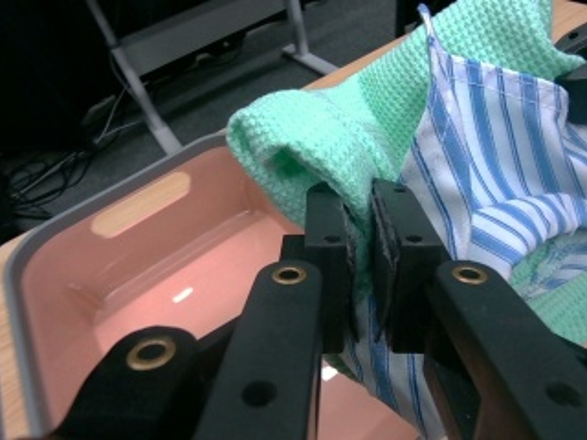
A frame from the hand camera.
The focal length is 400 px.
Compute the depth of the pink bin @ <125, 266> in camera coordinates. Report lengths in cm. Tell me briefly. From where the picture was taken, the pink bin @ <125, 266> is about 34.8cm away.
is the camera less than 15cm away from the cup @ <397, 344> I can't find the cup in this picture.
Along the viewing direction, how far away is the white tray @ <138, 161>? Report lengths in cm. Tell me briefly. No white tray in view, so I can't say.
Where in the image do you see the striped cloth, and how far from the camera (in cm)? <510, 184>, 11.5cm
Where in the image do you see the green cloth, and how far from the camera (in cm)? <325, 138>, 10.2cm
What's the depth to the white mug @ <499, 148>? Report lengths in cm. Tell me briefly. I can't spot any white mug.
